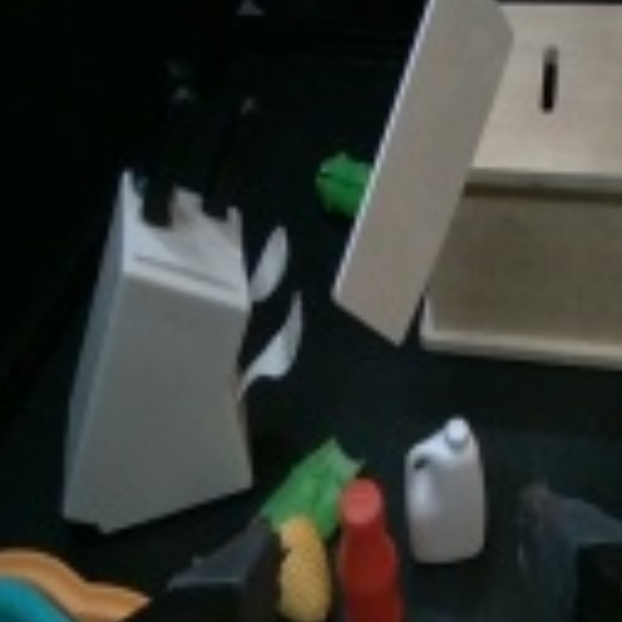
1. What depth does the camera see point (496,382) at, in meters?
0.39 meters
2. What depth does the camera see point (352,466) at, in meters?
0.37 meters
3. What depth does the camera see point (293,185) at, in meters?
0.52 meters
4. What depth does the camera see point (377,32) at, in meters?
0.61 meters
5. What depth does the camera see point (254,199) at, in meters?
0.51 meters
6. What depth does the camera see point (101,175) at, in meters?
0.53 meters
